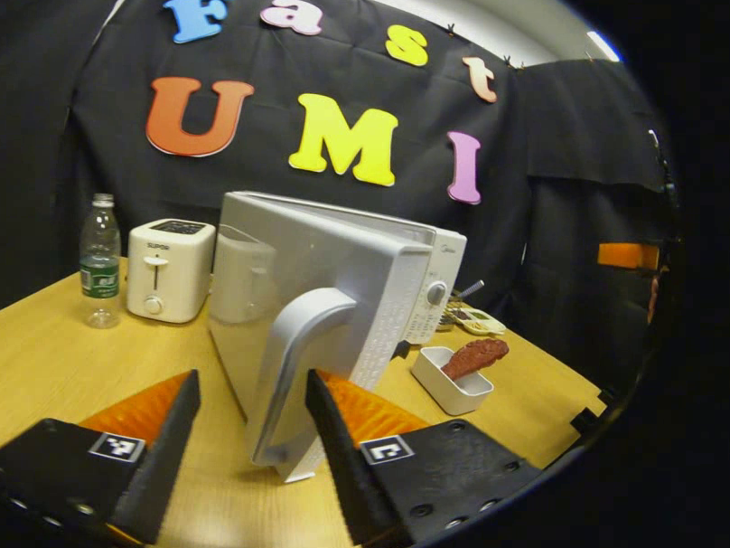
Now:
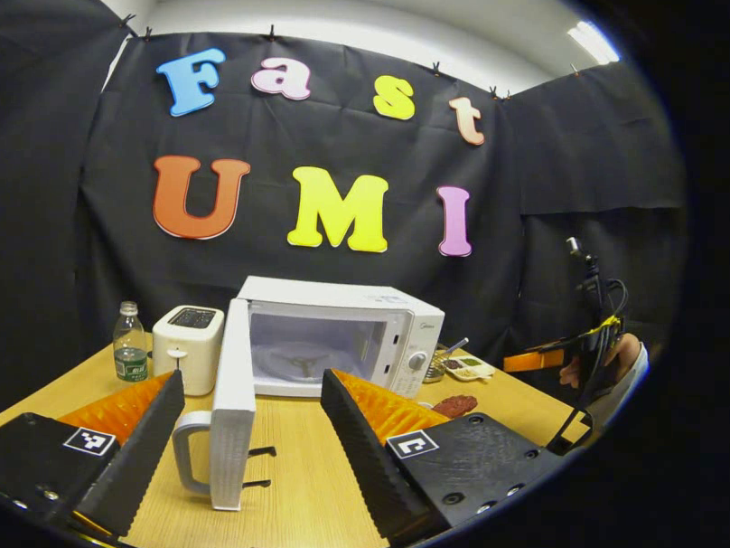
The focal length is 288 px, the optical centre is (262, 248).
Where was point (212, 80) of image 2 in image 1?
[220, 14]
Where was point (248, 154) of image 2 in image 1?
[252, 78]
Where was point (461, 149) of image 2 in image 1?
[473, 102]
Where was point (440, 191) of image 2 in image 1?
[451, 135]
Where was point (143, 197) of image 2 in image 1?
[136, 116]
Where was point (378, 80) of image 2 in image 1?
[391, 28]
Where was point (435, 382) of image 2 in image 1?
[445, 330]
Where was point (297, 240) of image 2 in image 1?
[299, 163]
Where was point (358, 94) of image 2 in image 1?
[370, 37]
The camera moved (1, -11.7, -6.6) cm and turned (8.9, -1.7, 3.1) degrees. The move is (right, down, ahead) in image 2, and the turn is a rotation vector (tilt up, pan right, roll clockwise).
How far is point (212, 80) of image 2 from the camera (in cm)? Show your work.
Same point in image 1: (220, 14)
Lens distortion: too large to triangulate
Depth by eye ≈ 86.3 cm
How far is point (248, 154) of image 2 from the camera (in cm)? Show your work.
Same point in image 1: (252, 78)
Lens distortion: too large to triangulate
Depth by eye ≈ 88.6 cm
